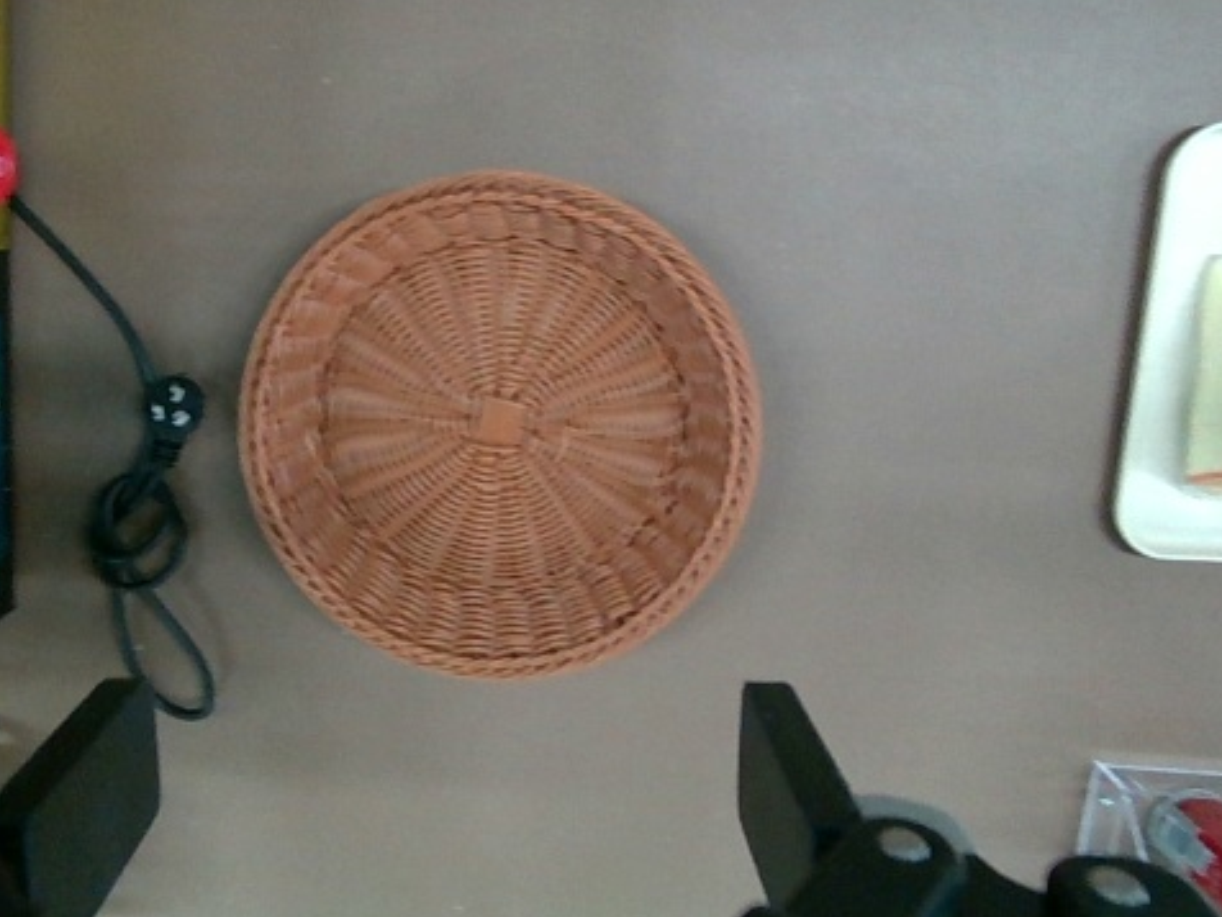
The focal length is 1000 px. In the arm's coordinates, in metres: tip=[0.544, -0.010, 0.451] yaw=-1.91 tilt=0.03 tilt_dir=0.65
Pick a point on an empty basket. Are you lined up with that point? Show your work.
Empty basket: pixel (496, 422)
Where the gripper would land: (527, 356)
Offset right in the picture: about -0.018 m
Offset up in the picture: about -0.039 m
Picture right, in the arm's axes = (cos(yaw), sin(yaw)) = (cos(-1.91), sin(-1.91)) = (-0.333, -0.943)
Picture up, in the arm's axes = (-sin(yaw), cos(yaw)) = (0.943, -0.333)
Move = offset right * picture right + offset up * picture up = -0.018 * (-0.333, -0.943) + (-0.039) * (0.943, -0.333) = (-0.031, 0.030) m
Target = tip + move = (0.544, -0.010) + (-0.031, 0.030) = (0.513, 0.020) m
Length of the move = sqrt((-0.031)^2 + 0.030^2) = 0.043 m
Lined up (within 0.02 m)? 0.043 >= 0.02, so no
